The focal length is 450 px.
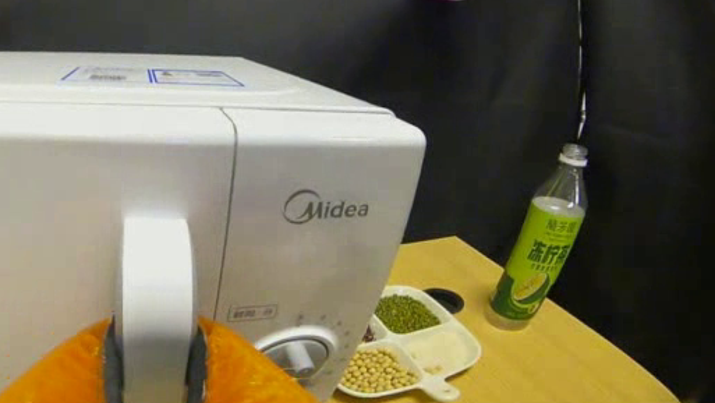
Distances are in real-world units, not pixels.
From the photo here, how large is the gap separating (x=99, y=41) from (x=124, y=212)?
0.431m

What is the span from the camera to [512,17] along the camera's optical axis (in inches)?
26.31

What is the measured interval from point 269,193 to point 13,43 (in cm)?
45.6

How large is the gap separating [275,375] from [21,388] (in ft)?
0.214

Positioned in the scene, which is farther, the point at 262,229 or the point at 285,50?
the point at 285,50

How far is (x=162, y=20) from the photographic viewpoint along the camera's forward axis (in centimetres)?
44.7

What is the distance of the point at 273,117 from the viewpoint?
13.5 cm

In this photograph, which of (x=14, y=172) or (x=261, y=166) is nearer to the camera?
(x=14, y=172)

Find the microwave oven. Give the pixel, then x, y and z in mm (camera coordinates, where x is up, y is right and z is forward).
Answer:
(0, 233), at (-15, -100, 98)

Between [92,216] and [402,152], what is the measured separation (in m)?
0.103

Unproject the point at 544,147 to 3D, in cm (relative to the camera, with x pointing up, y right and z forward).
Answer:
(9.0, 35.3, 76.8)

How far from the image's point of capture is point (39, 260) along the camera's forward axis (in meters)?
0.108

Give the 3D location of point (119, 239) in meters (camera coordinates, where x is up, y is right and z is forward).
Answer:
(-0.014, -0.068, 0.117)

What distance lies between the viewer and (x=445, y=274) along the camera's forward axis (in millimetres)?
518

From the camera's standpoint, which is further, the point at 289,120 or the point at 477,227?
the point at 477,227

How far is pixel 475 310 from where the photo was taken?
1.498 feet

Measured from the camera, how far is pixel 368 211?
15.8cm

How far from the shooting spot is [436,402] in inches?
12.81
